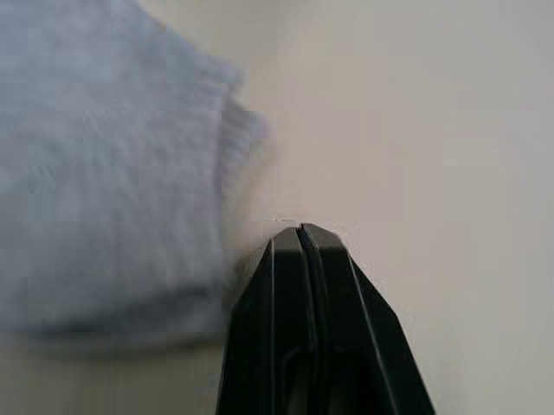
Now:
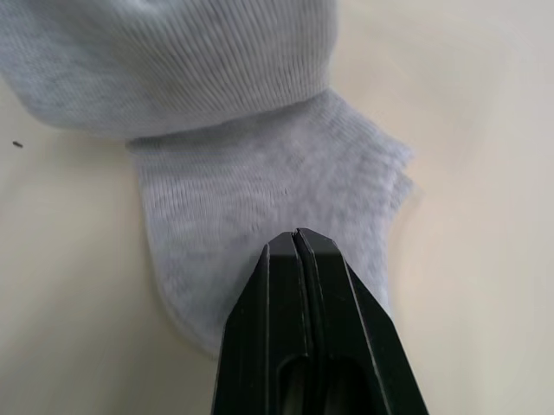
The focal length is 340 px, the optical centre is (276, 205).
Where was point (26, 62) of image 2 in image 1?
out of view
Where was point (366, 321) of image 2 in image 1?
on the gripper
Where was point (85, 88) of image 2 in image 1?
out of view
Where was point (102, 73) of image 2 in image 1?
out of view
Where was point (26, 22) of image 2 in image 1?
out of view
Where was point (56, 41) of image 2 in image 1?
out of view
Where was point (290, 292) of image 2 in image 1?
on the gripper
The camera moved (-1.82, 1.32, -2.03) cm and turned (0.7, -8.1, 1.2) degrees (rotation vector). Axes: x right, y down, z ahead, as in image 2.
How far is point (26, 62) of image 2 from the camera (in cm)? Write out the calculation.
Same point in image 1: out of view, so can't triangulate
Estimated depth ≈ 7.7 cm
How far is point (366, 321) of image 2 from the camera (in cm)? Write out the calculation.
Same point in image 1: it moves with the camera, so can't triangulate
Estimated depth ≈ 6.1 cm
